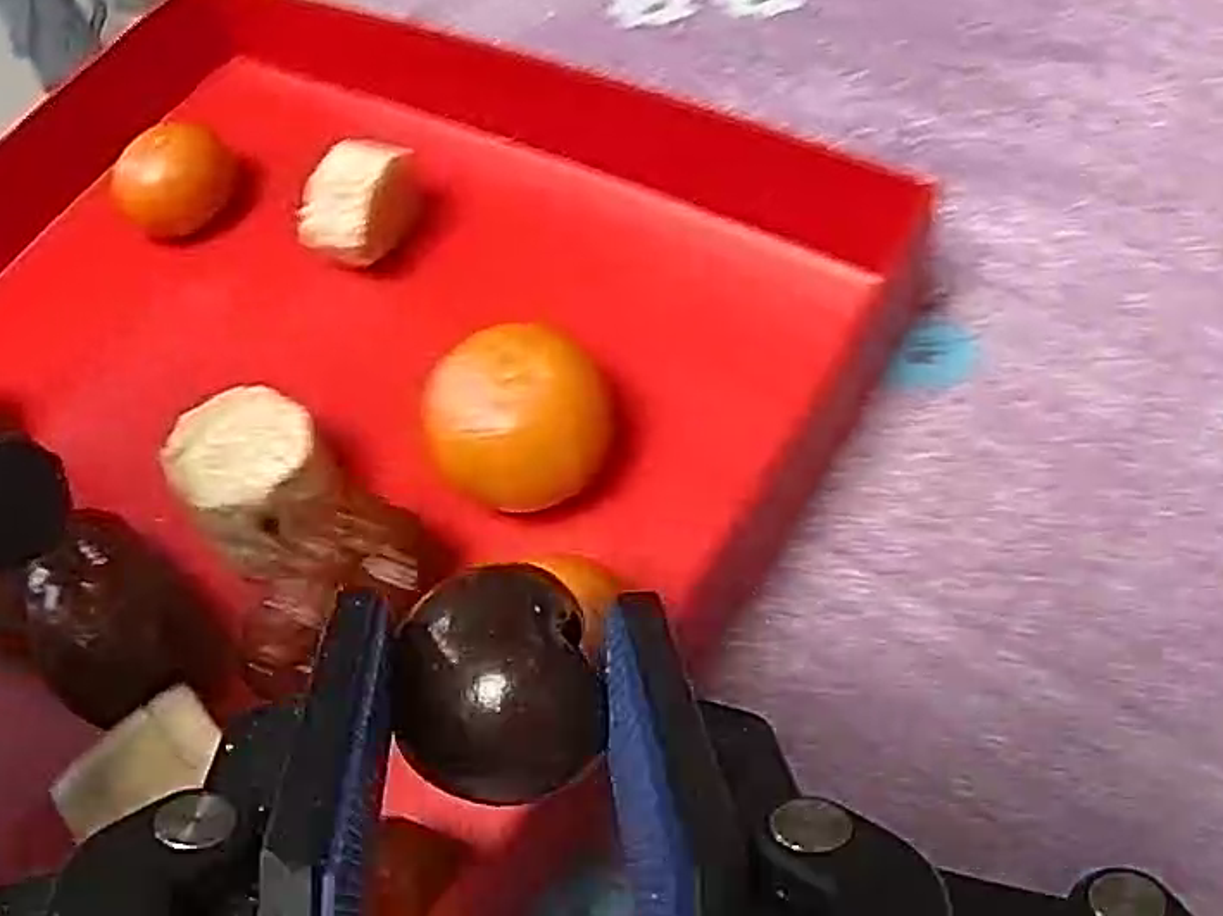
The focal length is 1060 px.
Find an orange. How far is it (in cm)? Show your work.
Location: (514, 404)
Edges: (423, 418), (613, 418)
Size in pixels = 613 - 423 = 190 px
Real size: about 3.5 cm
Depth = focal length * real size / size in pixels = 1060 * 3.5 / 190 = 19.5 cm
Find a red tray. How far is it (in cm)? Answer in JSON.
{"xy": [735, 271], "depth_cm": 23.4}
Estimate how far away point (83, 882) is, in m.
0.069
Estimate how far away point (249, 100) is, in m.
0.316
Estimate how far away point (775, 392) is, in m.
0.212
